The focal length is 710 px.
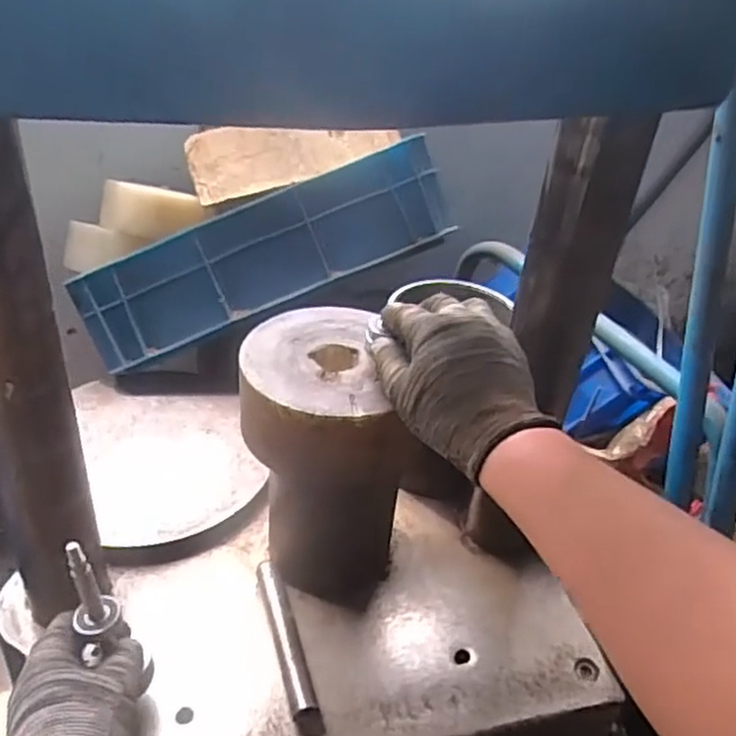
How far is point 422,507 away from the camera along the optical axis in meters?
0.717

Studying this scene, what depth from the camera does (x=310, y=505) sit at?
553 mm

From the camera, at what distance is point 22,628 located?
568 millimetres

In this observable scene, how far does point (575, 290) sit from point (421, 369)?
0.148 metres

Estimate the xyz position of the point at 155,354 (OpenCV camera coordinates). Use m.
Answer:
(-0.237, -0.015, 0.783)

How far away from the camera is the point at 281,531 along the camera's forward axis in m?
0.617

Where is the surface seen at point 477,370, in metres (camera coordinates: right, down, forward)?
(0.070, 0.002, 0.455)

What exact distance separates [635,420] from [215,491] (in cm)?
50.4

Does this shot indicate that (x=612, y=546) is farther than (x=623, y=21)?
No

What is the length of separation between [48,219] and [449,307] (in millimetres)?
676

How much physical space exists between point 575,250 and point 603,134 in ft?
0.274

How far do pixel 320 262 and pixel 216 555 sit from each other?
341 mm

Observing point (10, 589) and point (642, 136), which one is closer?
point (642, 136)

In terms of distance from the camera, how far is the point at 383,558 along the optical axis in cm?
64.7

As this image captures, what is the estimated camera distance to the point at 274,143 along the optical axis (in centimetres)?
80.3

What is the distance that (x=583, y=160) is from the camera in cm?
47.6

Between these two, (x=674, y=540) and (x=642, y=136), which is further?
(x=642, y=136)

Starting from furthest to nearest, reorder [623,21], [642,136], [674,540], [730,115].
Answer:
1. [730,115]
2. [642,136]
3. [623,21]
4. [674,540]

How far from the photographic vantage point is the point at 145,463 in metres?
0.705

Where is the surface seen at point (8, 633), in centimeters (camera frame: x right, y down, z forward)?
(-29.1, 21.5, 56.3)

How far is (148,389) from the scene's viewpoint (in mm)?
797

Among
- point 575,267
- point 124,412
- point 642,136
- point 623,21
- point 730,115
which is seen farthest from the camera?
point 124,412

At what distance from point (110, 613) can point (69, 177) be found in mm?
664
